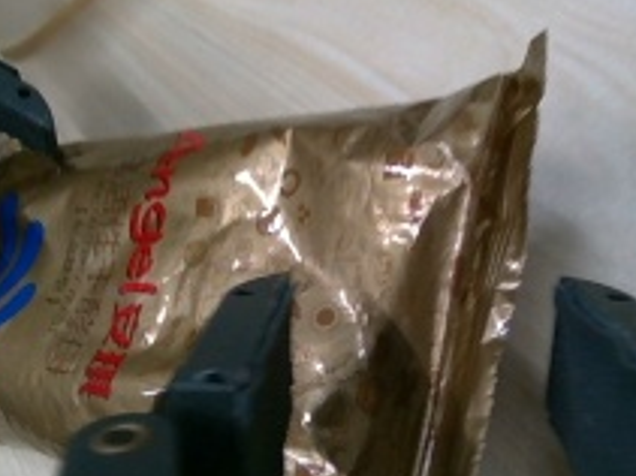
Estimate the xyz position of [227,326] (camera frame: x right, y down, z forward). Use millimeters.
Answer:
(-11, 11, 83)

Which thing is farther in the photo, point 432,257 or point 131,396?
point 131,396

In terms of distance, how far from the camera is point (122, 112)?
227 millimetres

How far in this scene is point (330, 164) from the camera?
0.125 m

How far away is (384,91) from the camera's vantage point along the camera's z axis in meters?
0.178

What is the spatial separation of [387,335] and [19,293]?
0.336 feet

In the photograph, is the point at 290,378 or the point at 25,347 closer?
the point at 290,378

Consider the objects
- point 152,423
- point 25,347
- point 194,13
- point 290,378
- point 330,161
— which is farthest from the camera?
point 194,13

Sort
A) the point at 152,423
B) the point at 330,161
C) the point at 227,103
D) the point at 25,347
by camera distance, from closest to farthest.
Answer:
the point at 152,423
the point at 330,161
the point at 25,347
the point at 227,103

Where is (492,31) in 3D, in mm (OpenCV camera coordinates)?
(46, -54, 171)

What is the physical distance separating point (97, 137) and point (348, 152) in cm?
13.1

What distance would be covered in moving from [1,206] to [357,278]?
0.118 m

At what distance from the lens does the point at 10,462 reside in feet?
0.568

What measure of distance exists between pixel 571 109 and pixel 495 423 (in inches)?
2.92

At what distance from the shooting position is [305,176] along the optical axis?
5.03 inches

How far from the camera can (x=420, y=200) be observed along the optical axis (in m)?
0.113

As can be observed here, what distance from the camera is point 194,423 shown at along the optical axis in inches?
2.72

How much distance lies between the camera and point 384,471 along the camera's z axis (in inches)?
3.81

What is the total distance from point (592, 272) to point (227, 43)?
143 millimetres

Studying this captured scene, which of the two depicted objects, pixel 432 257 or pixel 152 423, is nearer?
pixel 152 423

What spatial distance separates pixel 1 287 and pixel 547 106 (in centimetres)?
14.2

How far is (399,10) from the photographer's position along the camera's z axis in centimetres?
19.1

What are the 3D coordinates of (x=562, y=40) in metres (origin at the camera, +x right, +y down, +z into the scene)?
(0.060, -0.048, 0.160)
